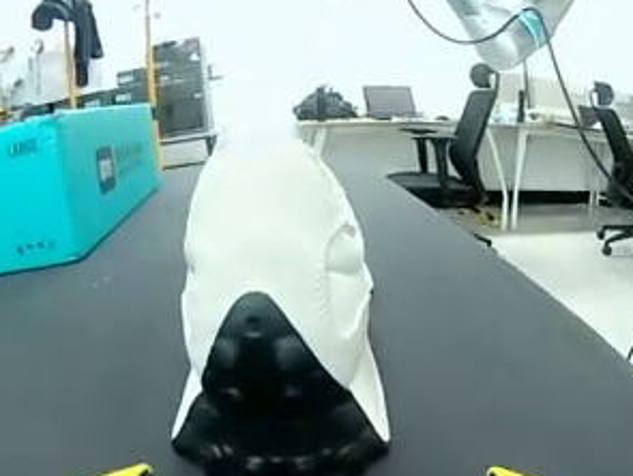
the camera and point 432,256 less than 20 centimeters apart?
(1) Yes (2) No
2
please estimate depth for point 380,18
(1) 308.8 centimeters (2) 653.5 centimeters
1
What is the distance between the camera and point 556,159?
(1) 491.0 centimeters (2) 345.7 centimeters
2
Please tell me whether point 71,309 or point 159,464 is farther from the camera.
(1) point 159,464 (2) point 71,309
2
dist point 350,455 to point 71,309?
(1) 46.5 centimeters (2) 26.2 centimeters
2
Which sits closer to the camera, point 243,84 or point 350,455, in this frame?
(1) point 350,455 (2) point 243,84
1
